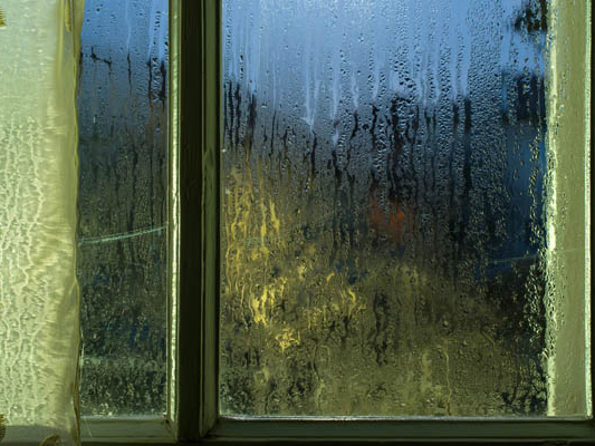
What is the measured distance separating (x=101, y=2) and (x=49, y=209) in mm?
454

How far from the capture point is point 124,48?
0.82 m

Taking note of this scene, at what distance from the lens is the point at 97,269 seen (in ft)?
2.67

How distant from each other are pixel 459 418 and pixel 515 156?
48 cm

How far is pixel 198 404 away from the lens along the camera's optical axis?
2.51 feet

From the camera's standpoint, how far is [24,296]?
577 mm

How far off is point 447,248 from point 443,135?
20 cm

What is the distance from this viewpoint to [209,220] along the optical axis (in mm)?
776

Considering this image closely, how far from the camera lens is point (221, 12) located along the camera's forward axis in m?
0.79

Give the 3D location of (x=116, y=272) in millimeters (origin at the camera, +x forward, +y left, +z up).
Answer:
(816, 325, -89)

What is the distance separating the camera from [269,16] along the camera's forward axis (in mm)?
824

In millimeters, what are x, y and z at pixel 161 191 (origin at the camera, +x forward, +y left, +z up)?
(817, 245, 57)

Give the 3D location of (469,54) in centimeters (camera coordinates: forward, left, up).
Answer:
(82, -31, 30)

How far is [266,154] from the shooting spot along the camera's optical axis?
82 cm

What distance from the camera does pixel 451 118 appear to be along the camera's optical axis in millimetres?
821

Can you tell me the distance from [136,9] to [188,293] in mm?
518

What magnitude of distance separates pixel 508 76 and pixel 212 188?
22.3 inches

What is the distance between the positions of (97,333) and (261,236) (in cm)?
34
